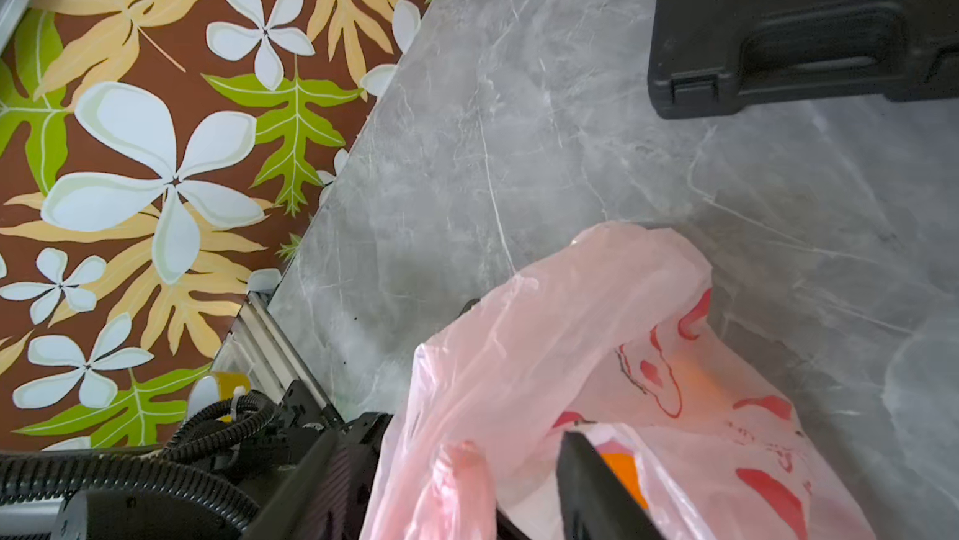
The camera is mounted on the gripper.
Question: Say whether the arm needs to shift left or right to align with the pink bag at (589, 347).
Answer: Easy: right.

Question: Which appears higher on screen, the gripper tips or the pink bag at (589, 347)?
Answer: In the image, the pink bag at (589, 347) appears higher than the gripper tips.

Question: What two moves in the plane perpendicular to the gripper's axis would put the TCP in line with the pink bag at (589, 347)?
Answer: It's 0.059 metres right and 0.038 metres down.

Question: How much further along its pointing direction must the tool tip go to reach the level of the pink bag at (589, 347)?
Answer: Roughly 0.074 metres ahead of the tips.

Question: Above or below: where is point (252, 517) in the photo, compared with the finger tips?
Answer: Point (252, 517) appears below the finger tips in the photo.

